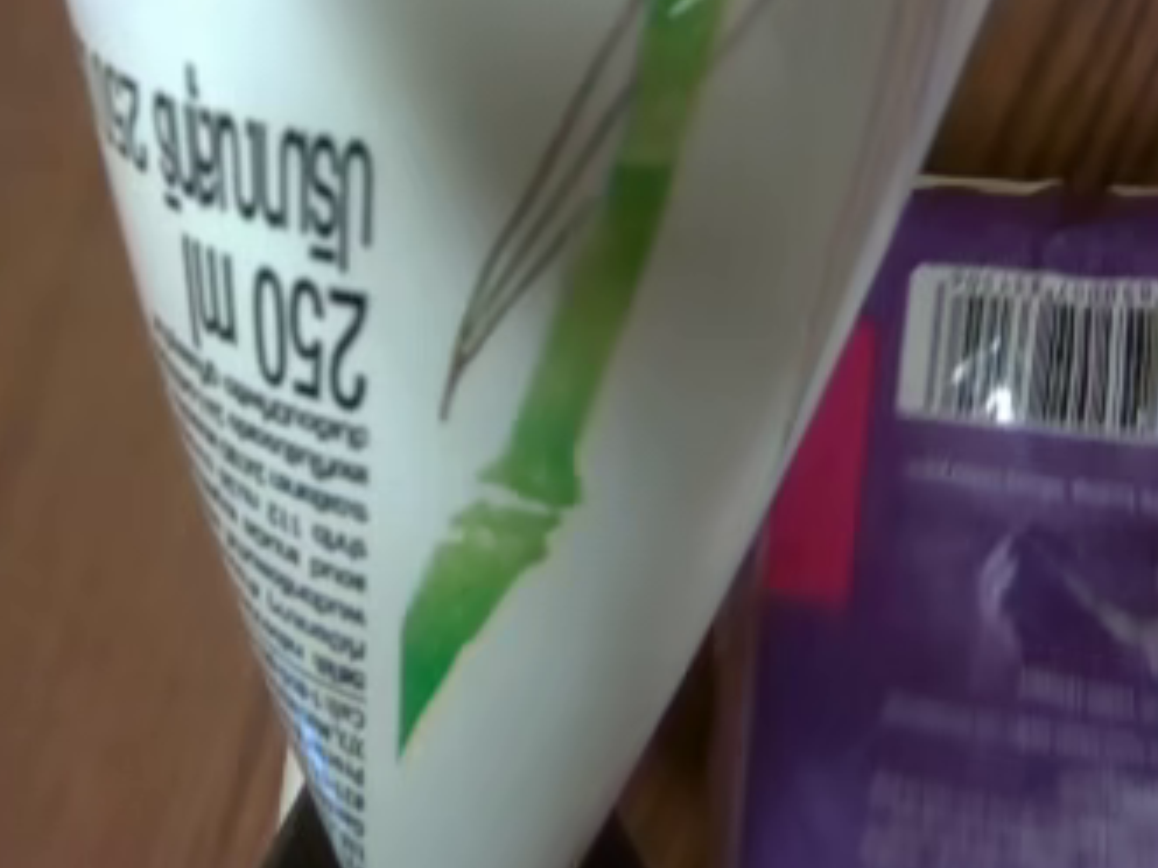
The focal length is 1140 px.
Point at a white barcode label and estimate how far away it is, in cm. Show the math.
Location: (1058, 355)
Edge pixels: (1044, 431), (1057, 274)
Size in pixels = sqrt((1057 - 1044)^2 + (431 - 274)^2) = 158 px
Physical size: about 1.9 cm
Distance from the camera = focal length * physical size / size in pixels = 1140 * 1.9 / 158 = 13.7 cm
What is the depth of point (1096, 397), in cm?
13.5
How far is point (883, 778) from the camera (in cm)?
14.7
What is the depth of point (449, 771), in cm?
6.5
